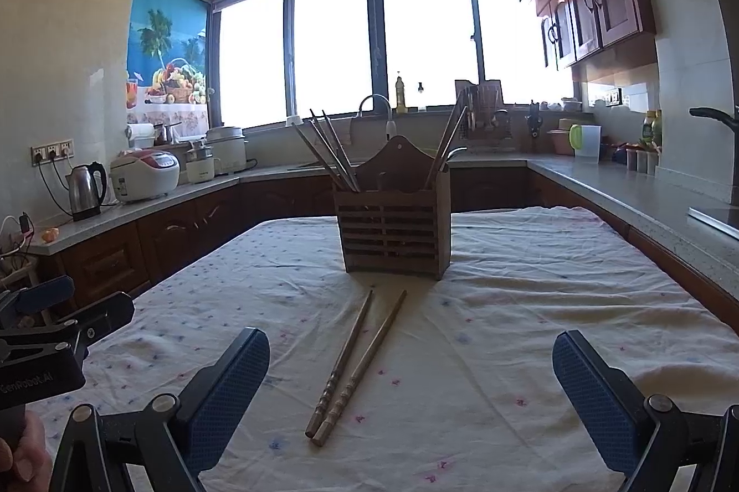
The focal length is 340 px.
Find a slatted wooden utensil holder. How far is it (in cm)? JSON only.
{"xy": [394, 225], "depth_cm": 44.3}
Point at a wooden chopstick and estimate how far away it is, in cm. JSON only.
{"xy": [360, 370], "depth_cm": 26.7}
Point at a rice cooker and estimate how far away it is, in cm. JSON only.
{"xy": [141, 173], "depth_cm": 107.3}
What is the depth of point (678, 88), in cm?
65.4
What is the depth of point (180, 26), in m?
1.705
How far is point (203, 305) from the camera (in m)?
0.386
